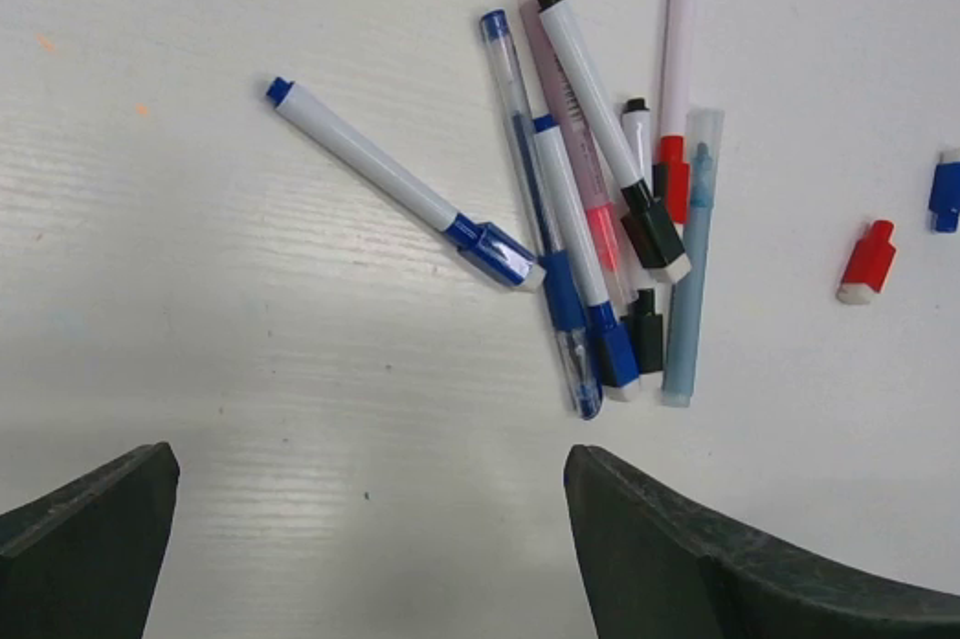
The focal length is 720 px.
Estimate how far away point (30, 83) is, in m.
0.191
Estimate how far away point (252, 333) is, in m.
0.225
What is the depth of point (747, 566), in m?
0.082
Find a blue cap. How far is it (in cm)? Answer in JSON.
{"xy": [496, 26], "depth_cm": 23.9}
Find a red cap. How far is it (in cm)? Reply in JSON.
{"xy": [867, 269], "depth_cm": 32.6}
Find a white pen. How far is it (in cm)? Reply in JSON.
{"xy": [485, 243], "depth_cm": 24.2}
